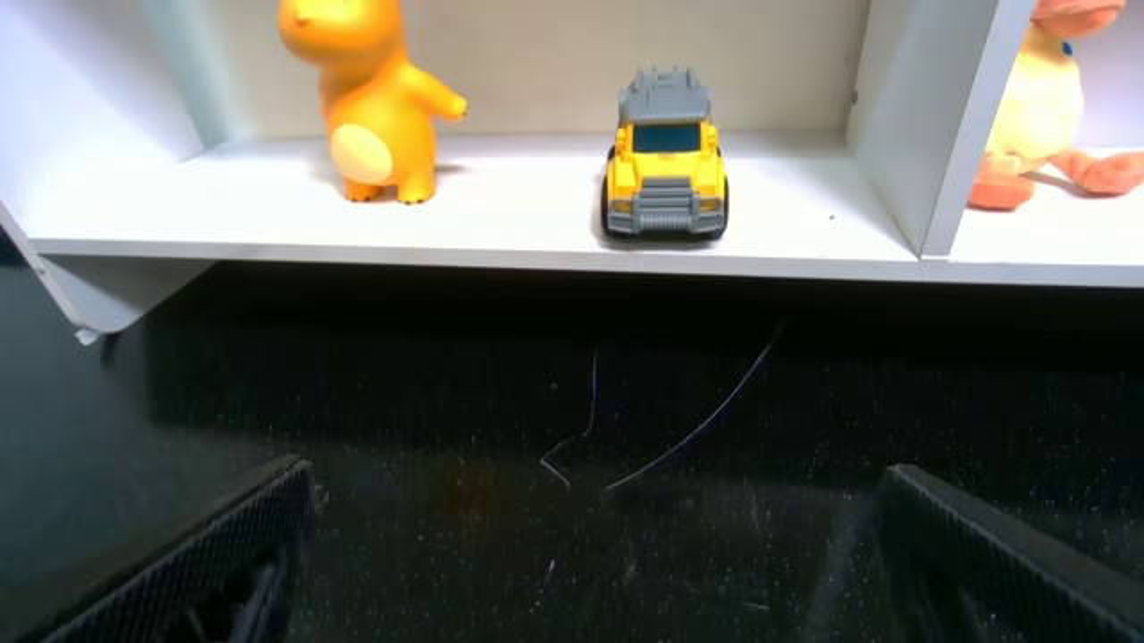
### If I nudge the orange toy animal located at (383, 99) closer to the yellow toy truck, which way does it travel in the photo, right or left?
Right

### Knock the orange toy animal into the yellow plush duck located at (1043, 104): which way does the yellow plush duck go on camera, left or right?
Right

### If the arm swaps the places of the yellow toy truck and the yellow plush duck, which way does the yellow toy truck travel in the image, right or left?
Right

